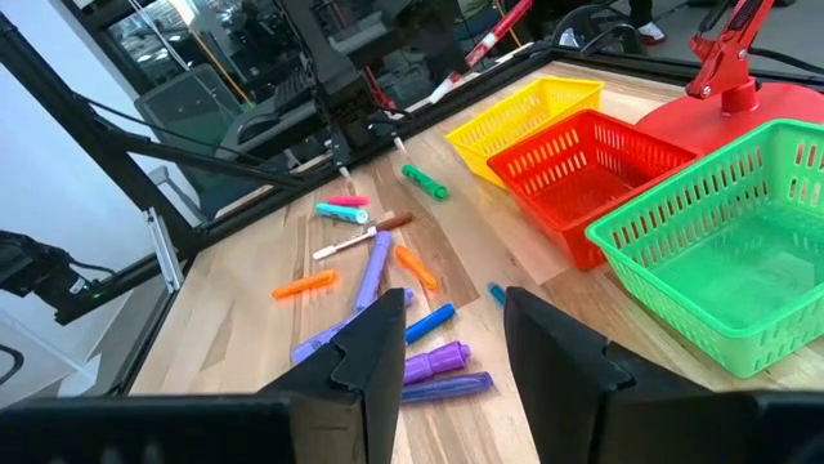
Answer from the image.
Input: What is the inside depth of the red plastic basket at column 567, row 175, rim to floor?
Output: 54 mm
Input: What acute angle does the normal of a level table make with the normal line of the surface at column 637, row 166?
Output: 82 degrees
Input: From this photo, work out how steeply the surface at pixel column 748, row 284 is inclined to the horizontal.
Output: 1 degree
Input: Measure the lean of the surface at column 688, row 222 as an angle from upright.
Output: 10 degrees
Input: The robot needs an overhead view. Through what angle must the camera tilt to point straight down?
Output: 60 degrees
